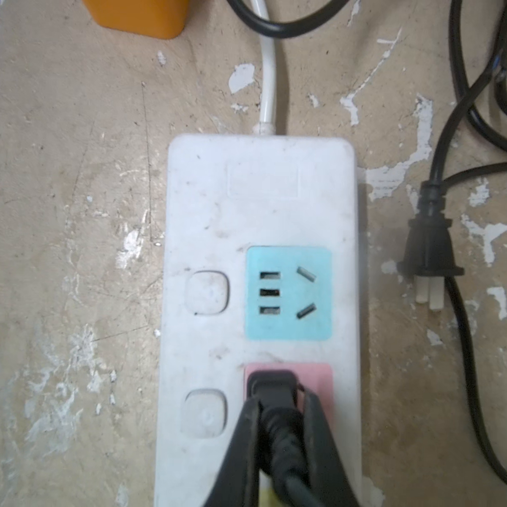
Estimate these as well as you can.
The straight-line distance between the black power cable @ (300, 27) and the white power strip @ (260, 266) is 0.094 metres.
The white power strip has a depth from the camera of 0.110 metres.
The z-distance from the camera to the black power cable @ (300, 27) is 0.118 metres.
